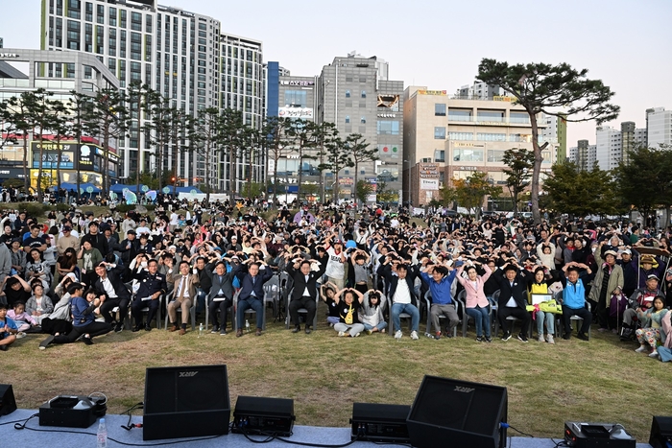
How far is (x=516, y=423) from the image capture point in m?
5.89

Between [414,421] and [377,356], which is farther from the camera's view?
[377,356]

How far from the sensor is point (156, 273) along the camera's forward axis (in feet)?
34.0

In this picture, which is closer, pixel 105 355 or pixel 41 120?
pixel 105 355

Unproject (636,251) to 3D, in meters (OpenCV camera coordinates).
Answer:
(6.01, 0.56, 11.23)

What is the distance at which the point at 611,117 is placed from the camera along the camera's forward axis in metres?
28.8

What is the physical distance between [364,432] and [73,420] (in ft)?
8.41

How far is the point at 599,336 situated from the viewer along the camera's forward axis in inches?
408

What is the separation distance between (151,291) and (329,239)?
5.21m

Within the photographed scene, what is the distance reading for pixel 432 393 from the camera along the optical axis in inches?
185

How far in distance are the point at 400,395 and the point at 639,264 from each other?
20.5 ft

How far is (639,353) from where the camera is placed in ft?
29.9

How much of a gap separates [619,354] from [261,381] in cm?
583

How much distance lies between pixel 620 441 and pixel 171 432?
3.64 metres

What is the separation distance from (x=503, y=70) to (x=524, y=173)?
26828mm

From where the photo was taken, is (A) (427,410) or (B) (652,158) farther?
(B) (652,158)

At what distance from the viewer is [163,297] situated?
34.6 feet

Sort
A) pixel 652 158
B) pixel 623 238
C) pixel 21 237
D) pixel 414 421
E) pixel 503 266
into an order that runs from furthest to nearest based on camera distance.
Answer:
pixel 652 158 → pixel 623 238 → pixel 21 237 → pixel 503 266 → pixel 414 421

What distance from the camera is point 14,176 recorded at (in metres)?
78.3

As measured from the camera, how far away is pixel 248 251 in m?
13.3

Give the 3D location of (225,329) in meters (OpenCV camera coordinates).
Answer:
(-1.98, 1.88, 10.00)

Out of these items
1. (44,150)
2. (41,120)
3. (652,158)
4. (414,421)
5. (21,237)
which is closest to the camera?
(414,421)

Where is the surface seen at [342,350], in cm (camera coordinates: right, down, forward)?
(10, 201, 890)
